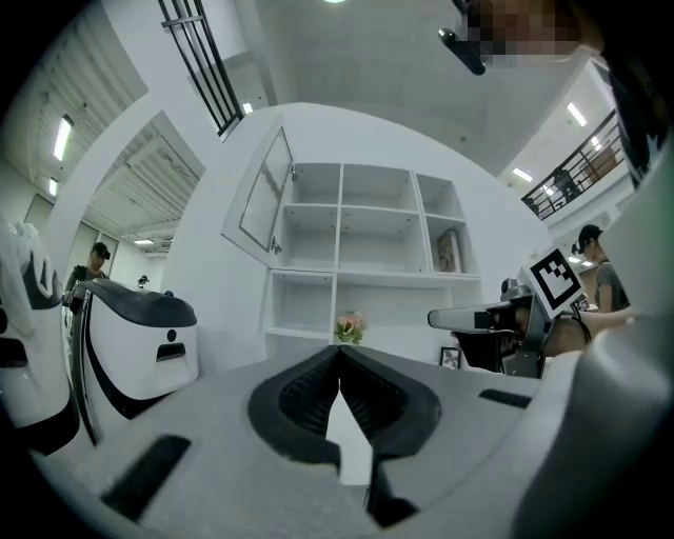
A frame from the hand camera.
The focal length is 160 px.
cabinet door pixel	column 263, row 195
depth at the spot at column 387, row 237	37.2 inches.
